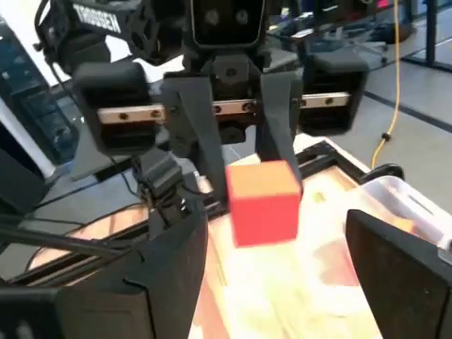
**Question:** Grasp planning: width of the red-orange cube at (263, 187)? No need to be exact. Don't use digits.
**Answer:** three centimetres

